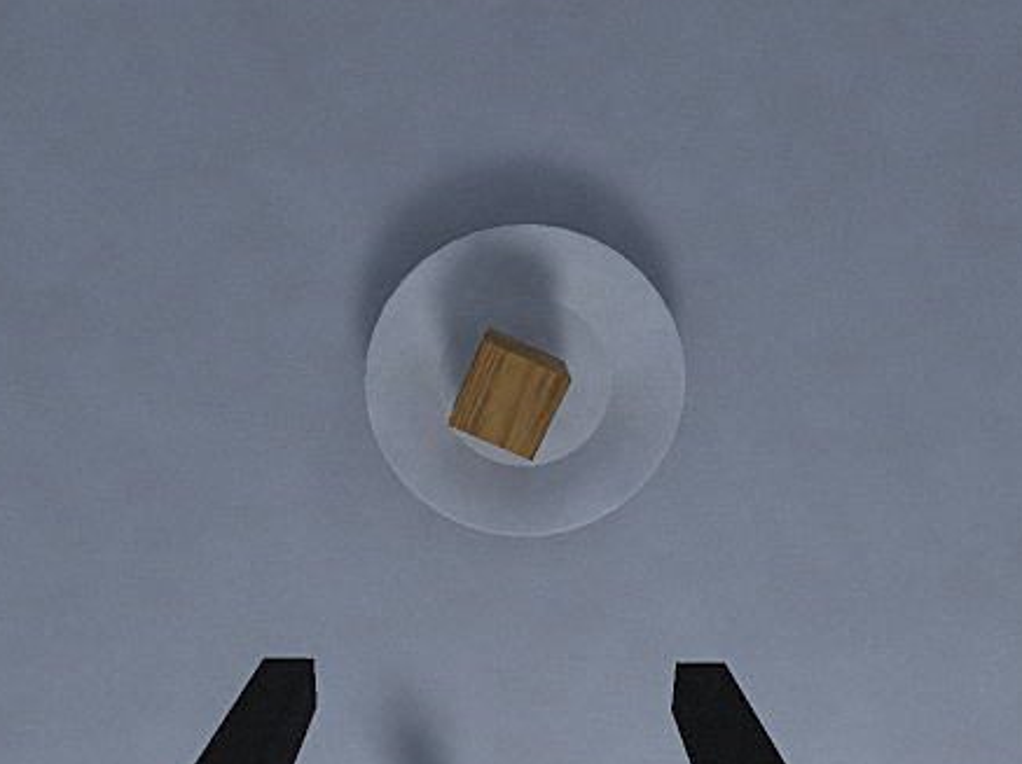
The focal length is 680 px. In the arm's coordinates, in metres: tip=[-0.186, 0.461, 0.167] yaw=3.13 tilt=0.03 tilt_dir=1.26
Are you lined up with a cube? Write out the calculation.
Cube: pixel (511, 393)
Going straight down, the gripper lands at: (503, 408)
Error right in the image ~ 0.004 m
Error up in the image ~ 0.007 m
Image right, in the arm's axes = (cos(yaw), sin(yaw)) = (cos(3.13), sin(3.13)) = (-1.000, 0.012)
Image up, in the arm's axes = (-sin(yaw), cos(yaw)) = (-0.012, -1.000)
Move = error right * image right + error up * image up = 0.004 * (-1.000, 0.012) + 0.007 * (-0.012, -1.000) = (-0.004, -0.007) m
Goal = tip + move = (-0.186, 0.461) + (-0.004, -0.007) = (-0.190, 0.454) m
Distance to move = sqrt((-0.004)**2 + (-0.007)**2) = 0.008 m
Lined up (within 0.02 m)? 0.008 < 0.02, so yes
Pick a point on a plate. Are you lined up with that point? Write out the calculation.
Plate: pixel (557, 318)
Going straight down, the gripper lands at: (503, 408)
Error right in the image ~ 0.028 m
Error up in the image ~ 0.036 m
Image right, in the arm's axes = (cos(yaw), sin(yaw)) = (cos(3.13), sin(3.13)) = (-1.000, 0.012)
Image up, in the arm's axes = (-sin(yaw), cos(yaw)) = (-0.012, -1.000)
Move = error right * image right + error up * image up = 0.028 * (-1.000, 0.012) + 0.036 * (-0.012, -1.000) = (-0.028, -0.036) m
Goal = tip + move = (-0.186, 0.461) + (-0.028, -0.036) = (-0.214, 0.425) m
Distance to move = sqrt((-0.028)**2 + (-0.036)**2) = 0.046 m
Lined up (within 0.02 m)? 0.046 >= 0.02, so no
